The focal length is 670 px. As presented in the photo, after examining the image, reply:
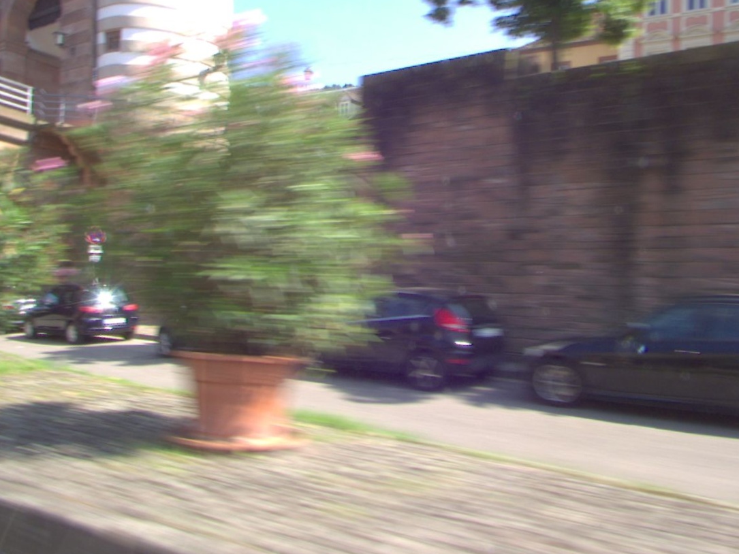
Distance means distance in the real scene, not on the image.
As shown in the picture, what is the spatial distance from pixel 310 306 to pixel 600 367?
5.03m

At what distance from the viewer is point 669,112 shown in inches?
413

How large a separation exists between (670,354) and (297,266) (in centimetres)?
525

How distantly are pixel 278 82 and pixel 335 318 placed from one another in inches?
58.3

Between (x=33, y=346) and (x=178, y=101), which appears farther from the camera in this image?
(x=33, y=346)

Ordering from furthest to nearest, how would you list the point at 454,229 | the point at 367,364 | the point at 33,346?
the point at 33,346, the point at 454,229, the point at 367,364

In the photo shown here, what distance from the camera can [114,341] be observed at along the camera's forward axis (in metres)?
17.7

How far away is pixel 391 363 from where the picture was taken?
404 inches

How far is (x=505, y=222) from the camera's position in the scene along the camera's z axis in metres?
12.2

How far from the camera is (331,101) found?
447 cm

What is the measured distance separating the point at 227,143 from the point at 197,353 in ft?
5.08

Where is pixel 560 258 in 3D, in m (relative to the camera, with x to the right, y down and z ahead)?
(3.34, -0.31, 11.54)

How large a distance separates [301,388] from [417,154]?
17.9 feet

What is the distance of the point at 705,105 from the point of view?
10.2 m

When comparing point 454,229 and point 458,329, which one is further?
point 454,229

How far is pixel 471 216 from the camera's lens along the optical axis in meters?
12.6

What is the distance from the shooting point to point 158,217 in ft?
13.9

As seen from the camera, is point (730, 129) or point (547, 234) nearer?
point (730, 129)

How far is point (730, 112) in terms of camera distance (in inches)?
392

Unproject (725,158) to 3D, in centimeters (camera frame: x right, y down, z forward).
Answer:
(545, -175, 1003)

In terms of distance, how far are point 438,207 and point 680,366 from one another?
21.2 feet

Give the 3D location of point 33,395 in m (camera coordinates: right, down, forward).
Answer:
(-3.22, 1.09, 6.55)

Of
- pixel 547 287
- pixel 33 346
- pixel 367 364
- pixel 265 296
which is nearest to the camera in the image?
pixel 265 296
